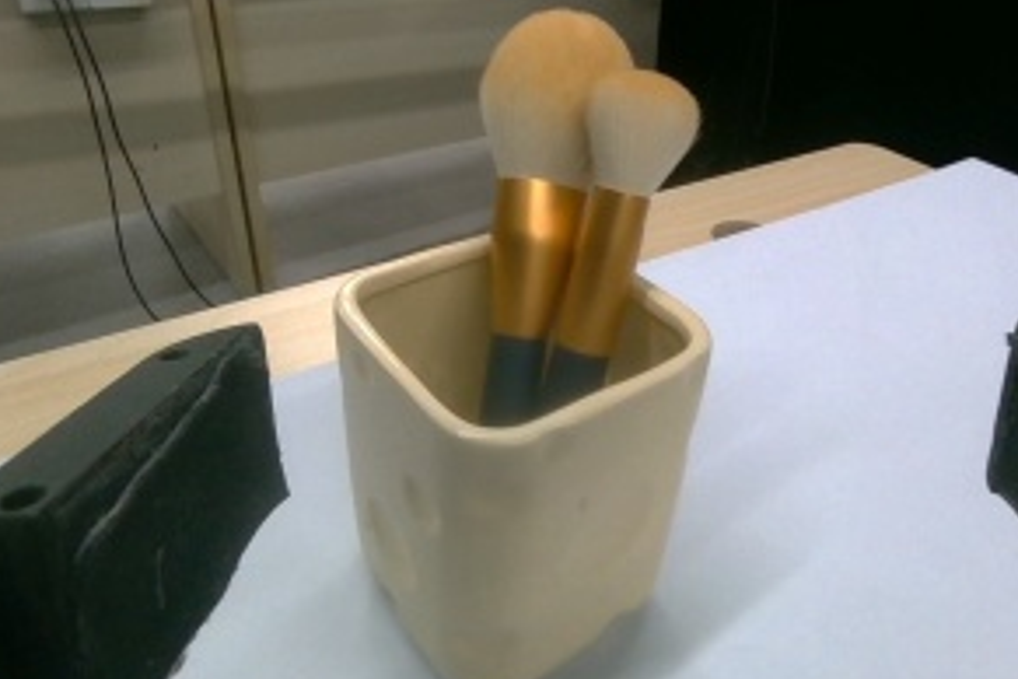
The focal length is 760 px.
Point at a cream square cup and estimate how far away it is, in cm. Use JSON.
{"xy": [512, 516], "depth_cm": 17.5}
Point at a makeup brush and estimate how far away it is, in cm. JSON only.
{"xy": [557, 50], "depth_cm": 21.0}
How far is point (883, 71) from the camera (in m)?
1.24
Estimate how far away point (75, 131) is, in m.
1.19
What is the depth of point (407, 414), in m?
0.18
